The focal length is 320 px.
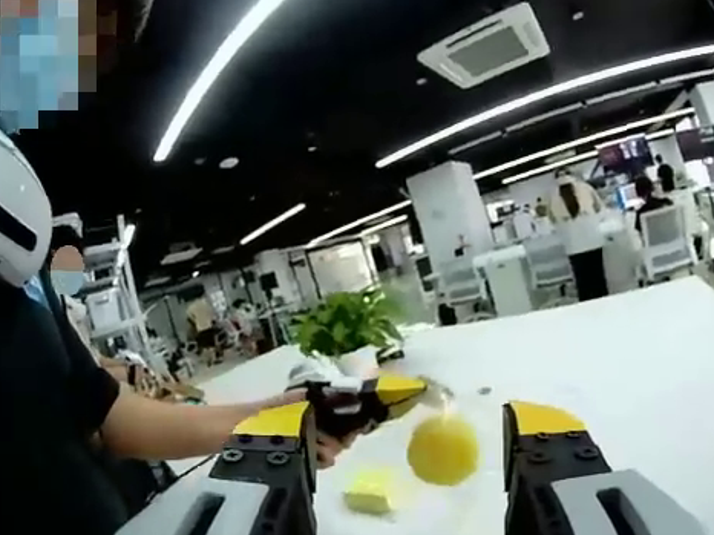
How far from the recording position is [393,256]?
526.6 centimetres

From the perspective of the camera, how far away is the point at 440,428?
268mm

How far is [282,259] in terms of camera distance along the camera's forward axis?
215.95 inches

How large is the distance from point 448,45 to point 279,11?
47.47 inches

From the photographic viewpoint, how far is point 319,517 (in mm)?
425

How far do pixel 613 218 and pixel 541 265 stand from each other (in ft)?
3.069

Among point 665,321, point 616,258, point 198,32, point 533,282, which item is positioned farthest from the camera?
point 533,282

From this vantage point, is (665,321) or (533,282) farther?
(533,282)

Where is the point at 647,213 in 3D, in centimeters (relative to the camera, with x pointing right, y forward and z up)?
(210.2, 164.4, 40.1)

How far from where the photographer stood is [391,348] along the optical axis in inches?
48.84

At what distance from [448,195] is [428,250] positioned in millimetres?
1071

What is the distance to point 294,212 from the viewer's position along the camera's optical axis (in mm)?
5380

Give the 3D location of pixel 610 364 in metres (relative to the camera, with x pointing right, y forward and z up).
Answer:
(0.546, 0.528, -0.220)

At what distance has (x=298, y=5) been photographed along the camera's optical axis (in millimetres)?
1540

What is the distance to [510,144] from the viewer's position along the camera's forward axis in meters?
5.117

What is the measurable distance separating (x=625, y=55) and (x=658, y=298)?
3598mm

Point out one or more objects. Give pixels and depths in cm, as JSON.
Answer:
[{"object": "yellow ball", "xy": [445, 448], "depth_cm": 25.8}, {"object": "table", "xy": [653, 364], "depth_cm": 42.9}]

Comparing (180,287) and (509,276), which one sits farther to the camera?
(180,287)
